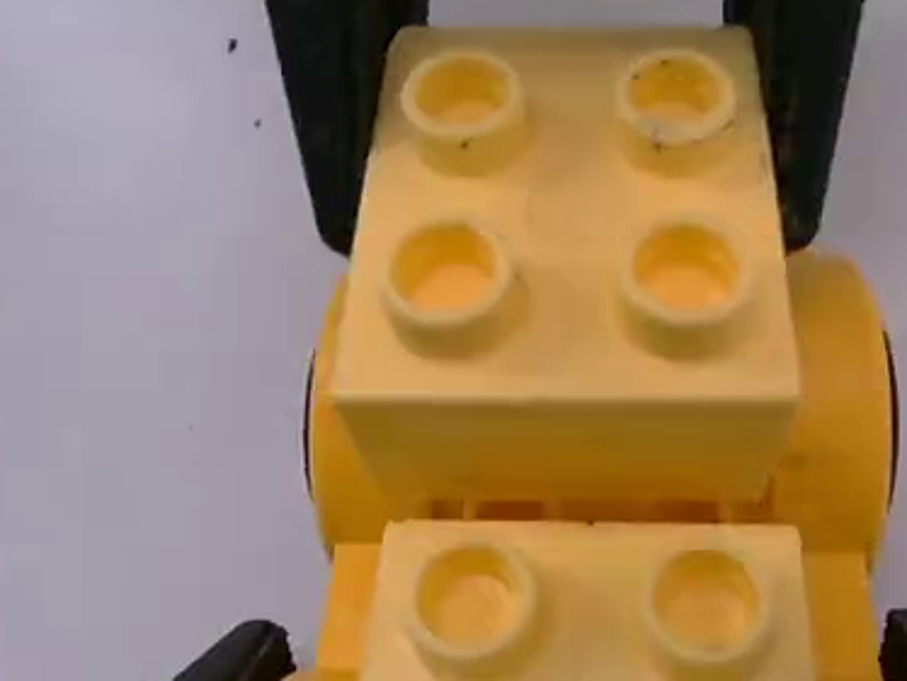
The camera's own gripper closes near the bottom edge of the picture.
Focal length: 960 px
Lateral offset, tool tip to the raised yellow block, in centimeters? Tell me briefly.
0.2 centimetres to the left, approximately.
Estimate depth: the raised yellow block. (in centimeters) Answer in a sentence.
It's about 7.0 centimetres away.
